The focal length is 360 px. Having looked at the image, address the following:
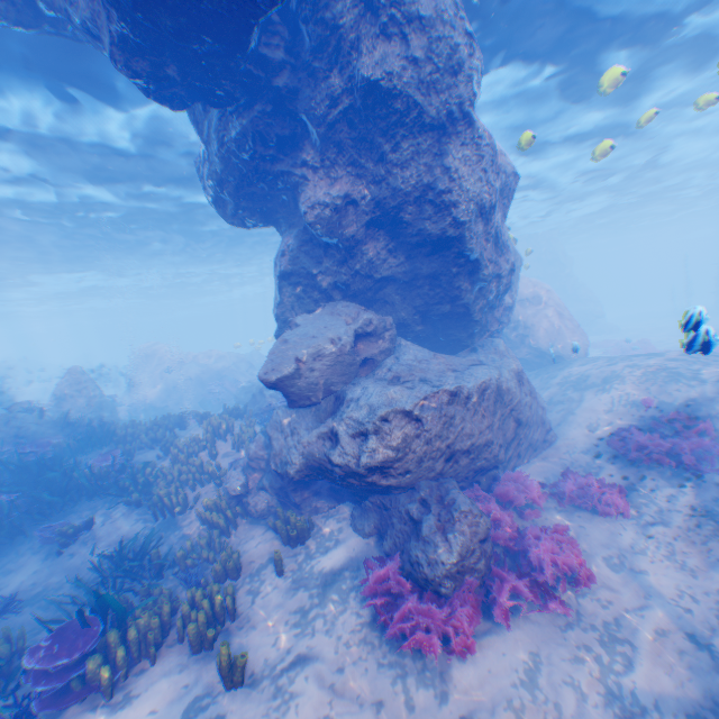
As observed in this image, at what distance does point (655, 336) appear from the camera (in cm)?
3164

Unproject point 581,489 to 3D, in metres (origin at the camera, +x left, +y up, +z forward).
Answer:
(-5.40, -3.16, 8.75)

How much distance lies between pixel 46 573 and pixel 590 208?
147 ft

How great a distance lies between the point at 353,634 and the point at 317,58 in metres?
10.7

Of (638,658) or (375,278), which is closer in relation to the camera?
(638,658)

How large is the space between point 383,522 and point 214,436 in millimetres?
7489

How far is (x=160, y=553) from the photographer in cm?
793

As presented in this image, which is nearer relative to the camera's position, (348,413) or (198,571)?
(348,413)

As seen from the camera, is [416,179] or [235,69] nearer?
[235,69]

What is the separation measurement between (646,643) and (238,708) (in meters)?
6.11

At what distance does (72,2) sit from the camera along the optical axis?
629 centimetres

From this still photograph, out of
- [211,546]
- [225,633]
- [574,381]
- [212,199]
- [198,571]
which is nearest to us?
[225,633]

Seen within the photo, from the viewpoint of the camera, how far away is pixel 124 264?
1239 inches

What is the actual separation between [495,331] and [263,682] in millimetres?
12209

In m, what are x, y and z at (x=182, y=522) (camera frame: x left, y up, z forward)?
(4.70, -4.34, 9.54)

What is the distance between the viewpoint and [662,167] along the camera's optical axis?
84.3 ft

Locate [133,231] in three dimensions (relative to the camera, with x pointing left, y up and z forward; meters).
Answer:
(14.74, 8.30, 23.41)

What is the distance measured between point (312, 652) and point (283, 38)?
11.0m

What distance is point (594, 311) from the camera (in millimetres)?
37562

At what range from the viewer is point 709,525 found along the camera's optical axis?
7.59 meters

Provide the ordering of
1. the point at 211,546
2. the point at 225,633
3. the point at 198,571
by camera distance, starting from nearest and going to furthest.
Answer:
1. the point at 225,633
2. the point at 198,571
3. the point at 211,546

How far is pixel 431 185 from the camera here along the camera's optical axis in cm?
826

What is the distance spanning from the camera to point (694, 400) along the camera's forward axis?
10.5 metres
